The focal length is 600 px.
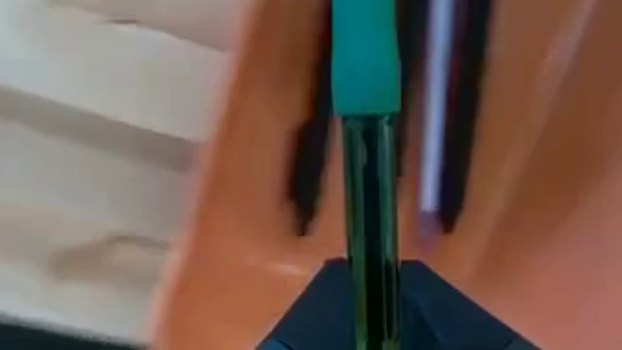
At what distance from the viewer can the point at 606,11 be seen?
0.22m

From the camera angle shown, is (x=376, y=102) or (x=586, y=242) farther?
(x=586, y=242)

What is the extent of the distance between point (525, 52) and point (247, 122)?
11.2 cm

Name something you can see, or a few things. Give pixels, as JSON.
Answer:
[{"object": "green pen", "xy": [361, 19]}]

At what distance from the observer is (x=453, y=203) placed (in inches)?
9.92

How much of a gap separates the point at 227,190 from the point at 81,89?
2.61 inches

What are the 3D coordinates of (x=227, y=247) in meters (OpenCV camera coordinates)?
(-0.035, 0.030, 0.251)

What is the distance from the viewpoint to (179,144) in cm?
23.3

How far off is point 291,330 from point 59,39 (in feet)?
0.57

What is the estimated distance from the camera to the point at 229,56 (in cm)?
22.3

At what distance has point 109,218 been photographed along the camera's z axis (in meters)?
0.24

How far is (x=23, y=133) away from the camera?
22.3 centimetres

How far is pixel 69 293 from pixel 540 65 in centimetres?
21.4

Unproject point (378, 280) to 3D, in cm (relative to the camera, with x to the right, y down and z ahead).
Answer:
(1.1, 1.7, 9.3)

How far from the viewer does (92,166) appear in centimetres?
23.2

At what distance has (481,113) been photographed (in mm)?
240

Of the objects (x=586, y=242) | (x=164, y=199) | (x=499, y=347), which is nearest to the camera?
(x=499, y=347)

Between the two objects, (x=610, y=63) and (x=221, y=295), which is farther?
(x=221, y=295)
